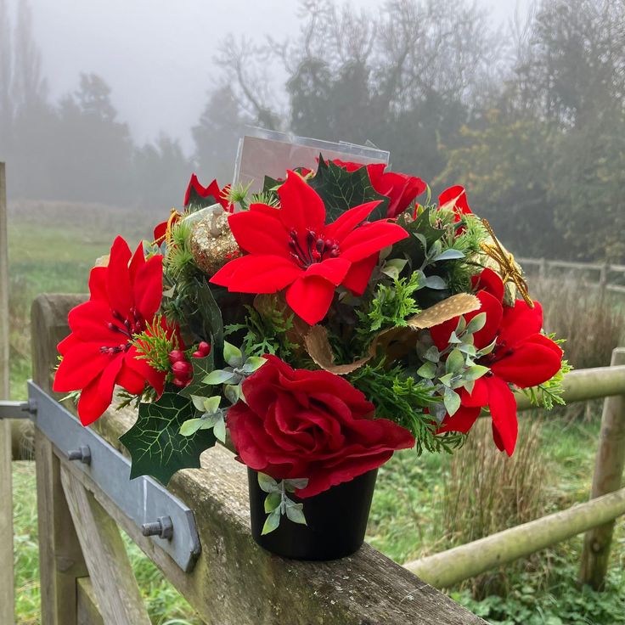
Query: Of the point at <210, 514> and the gold ribbon at <506, 264>, is the latter farther from the camera? (Y/N)
Result: N
Query: camera to the black plastic pot distance pls
Result: About 0.631 metres
Query: Range to the point at <199, 521>?
Result: About 0.758 metres
Query: Could you tell me how far apart the black plastic pot at <322, 520> and the gold ribbon at <506, 264> really are?
Result: About 0.213 metres
Query: Which one is more in the foreground, the clear plastic card holder or the flower arrangement?
Result: The flower arrangement
Query: Please tell me the depth of the point at <104, 363> as seen from the camera.
Result: About 0.622 metres
